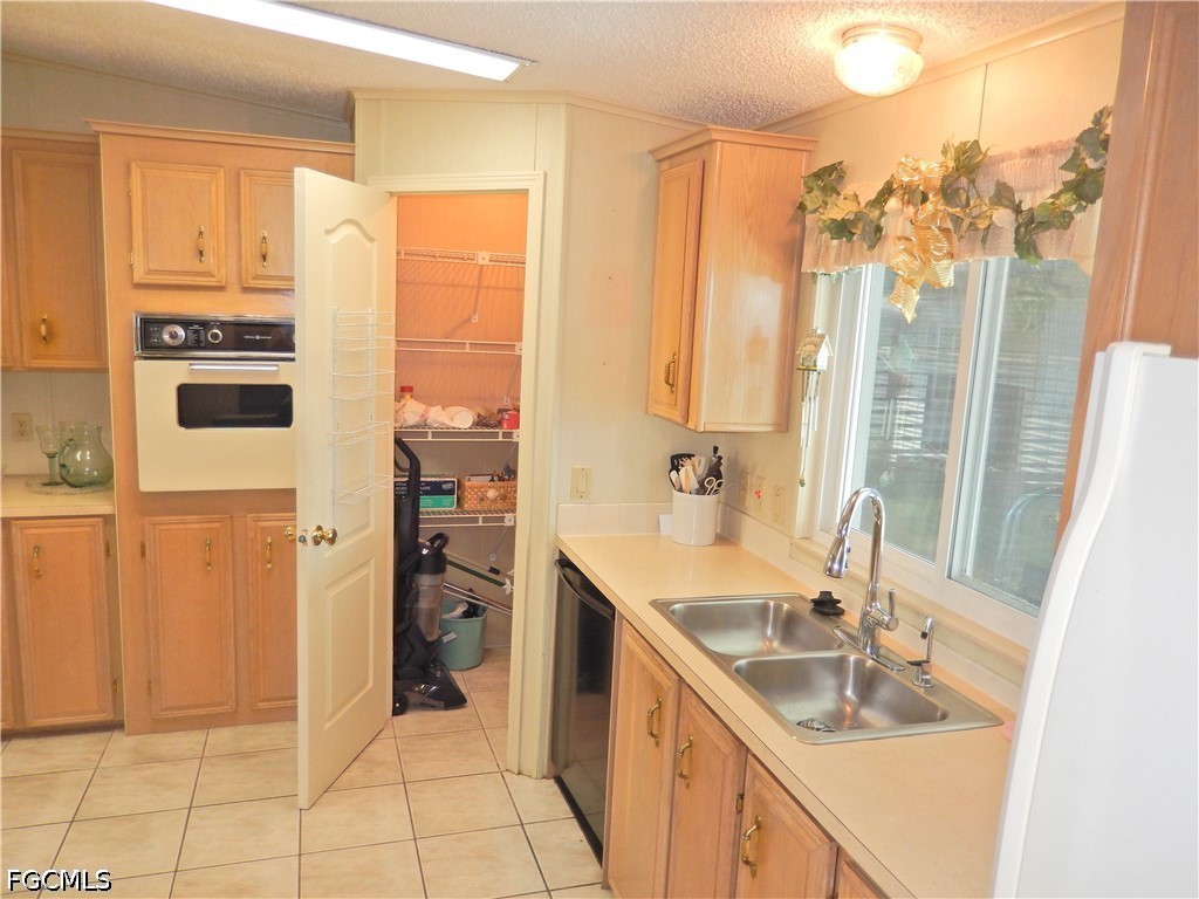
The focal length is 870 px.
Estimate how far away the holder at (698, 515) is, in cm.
295.9
